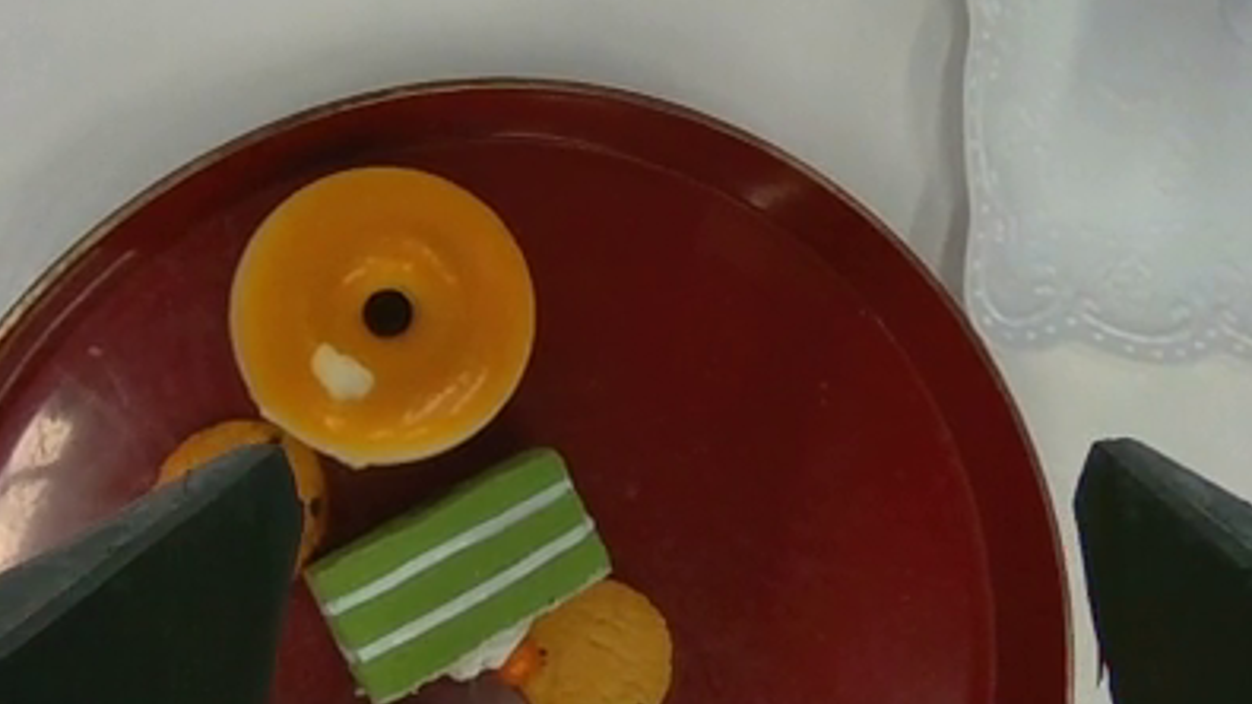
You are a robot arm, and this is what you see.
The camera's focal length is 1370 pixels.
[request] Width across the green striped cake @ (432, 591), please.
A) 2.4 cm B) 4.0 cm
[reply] B
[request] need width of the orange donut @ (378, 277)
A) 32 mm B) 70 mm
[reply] B
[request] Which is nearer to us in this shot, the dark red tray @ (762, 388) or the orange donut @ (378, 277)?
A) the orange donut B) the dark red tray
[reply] A
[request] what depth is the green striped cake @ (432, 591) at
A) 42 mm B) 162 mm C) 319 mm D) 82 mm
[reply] C
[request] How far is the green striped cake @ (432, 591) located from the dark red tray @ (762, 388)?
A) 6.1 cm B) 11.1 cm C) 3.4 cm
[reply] B
